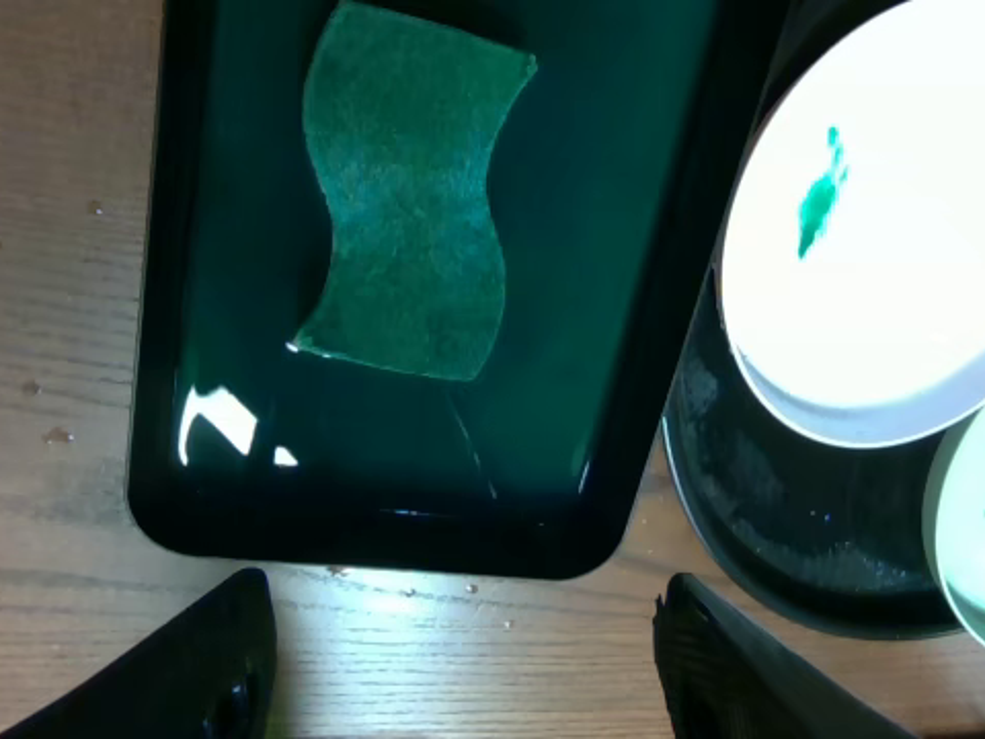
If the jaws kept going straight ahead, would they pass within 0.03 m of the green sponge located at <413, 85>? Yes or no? no
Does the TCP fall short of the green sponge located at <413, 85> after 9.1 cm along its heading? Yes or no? yes
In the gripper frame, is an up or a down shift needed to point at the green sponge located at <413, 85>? up
